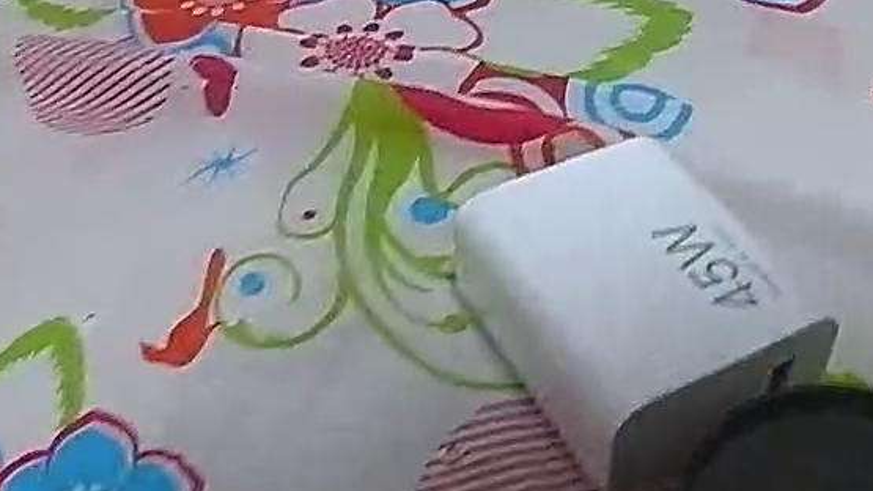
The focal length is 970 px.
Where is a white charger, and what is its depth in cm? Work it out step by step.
Pixel: (615, 285)
Edge pixels: (521, 377), (737, 221)
Span in the image = sqrt((737 - 521)**2 + (377 - 221)**2) = 266 px
Real span ~ 4.7 cm
Depth = focal length * real span / span in the image = 970 * 4.7 / 266 = 17.1 cm
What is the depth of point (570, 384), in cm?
15.3
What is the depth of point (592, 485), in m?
0.164
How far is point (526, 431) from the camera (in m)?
0.172
